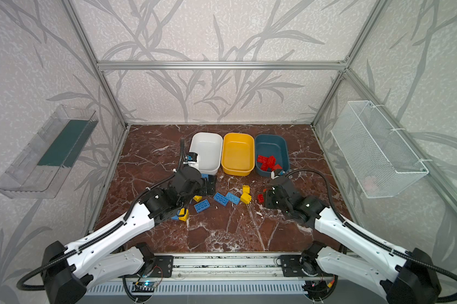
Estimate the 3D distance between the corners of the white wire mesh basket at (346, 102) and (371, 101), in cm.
10.1
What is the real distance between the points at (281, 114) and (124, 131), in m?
0.97
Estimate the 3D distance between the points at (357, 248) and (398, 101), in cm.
58.3
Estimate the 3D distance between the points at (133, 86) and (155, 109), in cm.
18.3
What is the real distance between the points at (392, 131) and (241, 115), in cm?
70.6
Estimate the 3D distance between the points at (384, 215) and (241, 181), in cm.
57.6
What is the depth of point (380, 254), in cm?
43.7
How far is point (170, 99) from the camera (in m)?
1.14
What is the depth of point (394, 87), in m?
0.74
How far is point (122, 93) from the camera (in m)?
1.10
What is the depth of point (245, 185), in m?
0.97
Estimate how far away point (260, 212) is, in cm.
88.5
